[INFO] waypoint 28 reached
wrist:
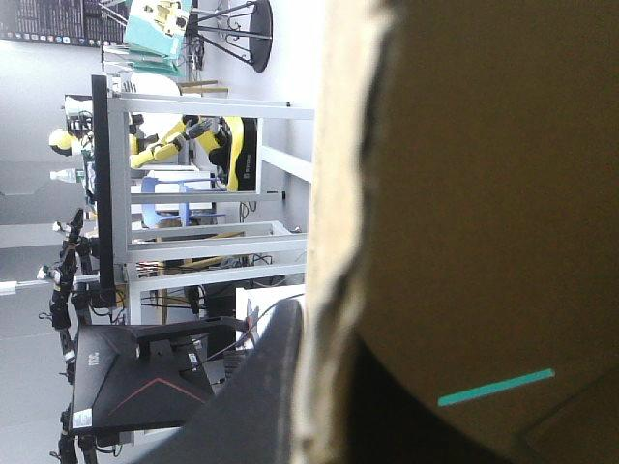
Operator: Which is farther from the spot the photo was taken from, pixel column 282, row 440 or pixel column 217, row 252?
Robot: Pixel column 217, row 252.
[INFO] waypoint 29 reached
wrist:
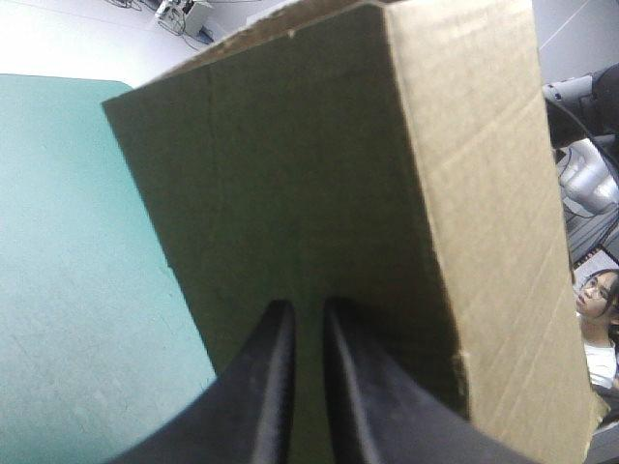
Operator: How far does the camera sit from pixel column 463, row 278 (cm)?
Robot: 10 cm.
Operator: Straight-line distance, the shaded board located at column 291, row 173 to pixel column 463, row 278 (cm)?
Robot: 4 cm.
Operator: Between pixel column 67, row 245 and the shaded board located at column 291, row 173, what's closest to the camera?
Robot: The shaded board located at column 291, row 173.
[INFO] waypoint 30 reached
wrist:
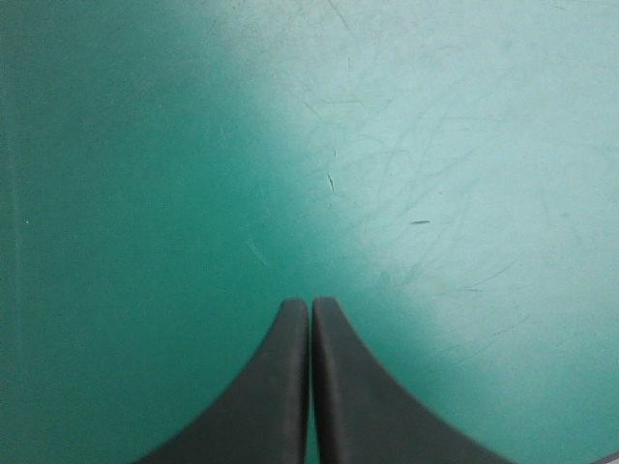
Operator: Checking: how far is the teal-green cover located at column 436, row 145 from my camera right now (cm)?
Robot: 25 cm.
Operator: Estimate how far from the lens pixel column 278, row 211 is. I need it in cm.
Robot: 25 cm.
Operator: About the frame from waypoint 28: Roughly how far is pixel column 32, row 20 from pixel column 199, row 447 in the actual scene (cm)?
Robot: 583 cm.
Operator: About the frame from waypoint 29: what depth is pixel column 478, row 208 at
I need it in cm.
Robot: 11 cm.
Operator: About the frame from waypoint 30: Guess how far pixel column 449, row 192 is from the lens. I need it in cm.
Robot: 24 cm.
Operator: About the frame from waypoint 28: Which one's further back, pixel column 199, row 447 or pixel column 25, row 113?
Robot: Pixel column 25, row 113.
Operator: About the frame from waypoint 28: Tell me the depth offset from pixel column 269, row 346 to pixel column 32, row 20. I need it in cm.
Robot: 476 cm.
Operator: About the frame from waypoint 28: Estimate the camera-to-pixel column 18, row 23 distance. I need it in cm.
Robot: 481 cm.
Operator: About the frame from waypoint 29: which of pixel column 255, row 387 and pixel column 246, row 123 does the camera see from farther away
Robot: Pixel column 246, row 123.
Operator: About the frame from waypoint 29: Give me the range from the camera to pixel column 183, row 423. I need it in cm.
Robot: 7 cm.
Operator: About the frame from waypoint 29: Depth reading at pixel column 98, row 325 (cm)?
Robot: 43 cm.
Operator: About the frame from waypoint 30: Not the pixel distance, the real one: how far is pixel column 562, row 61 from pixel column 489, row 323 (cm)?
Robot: 14 cm.
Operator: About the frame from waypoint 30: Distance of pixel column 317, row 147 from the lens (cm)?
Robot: 25 cm.
